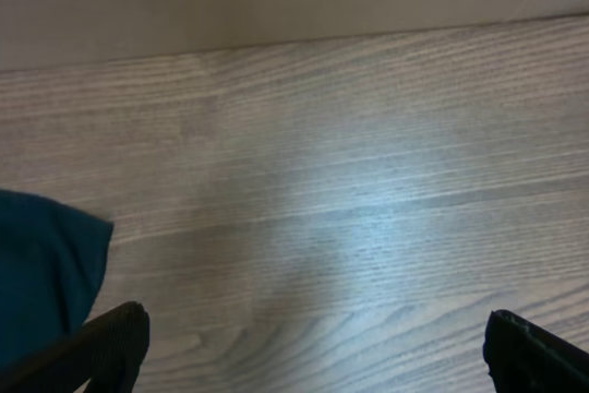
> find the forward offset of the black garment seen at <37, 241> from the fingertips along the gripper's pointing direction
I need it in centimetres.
17.5 cm.
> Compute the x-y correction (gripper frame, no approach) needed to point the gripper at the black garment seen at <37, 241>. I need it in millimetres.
Left 234 mm, down 90 mm.
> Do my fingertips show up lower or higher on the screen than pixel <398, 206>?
Lower.
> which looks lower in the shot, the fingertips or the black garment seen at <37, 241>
The fingertips.
